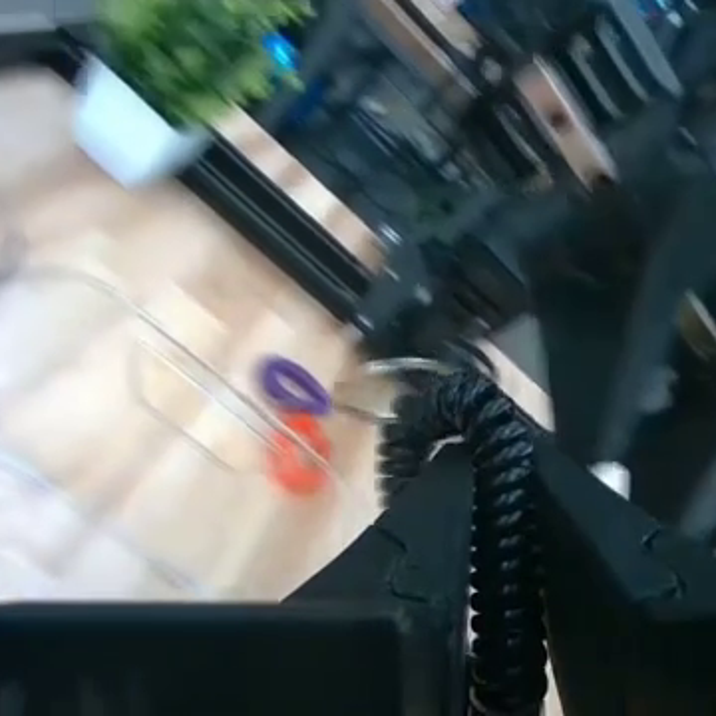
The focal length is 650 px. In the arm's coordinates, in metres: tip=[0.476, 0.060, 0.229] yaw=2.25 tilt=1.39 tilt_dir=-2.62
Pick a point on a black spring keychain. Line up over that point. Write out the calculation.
Black spring keychain: at (486, 496)
Where the gripper would land: below the picture
Error right in the picture ~ -0.008 m
Error up in the picture ~ -0.013 m (measured parallel to the ground, though from here the point appears above the landing spot)
Picture right, in the arm's axes = (cos(yaw), sin(yaw)) = (cos(2.25), sin(2.25)) = (-0.628, 0.778)
Picture up, in the arm's axes = (-sin(yaw), cos(yaw)) = (-0.778, -0.628)
Move = error right * picture right + error up * picture up = -0.008 * (-0.628, 0.778) + (-0.013) * (-0.778, -0.628) = (0.015, 0.002) m
New position = tip + move = (0.476, 0.060) + (0.015, 0.002) = (0.491, 0.062) m
Distance to move = sqrt(0.015**2 + 0.002**2) = 0.015 m
Already lined up (within 0.02 m)? 0.015 < 0.02, so yes
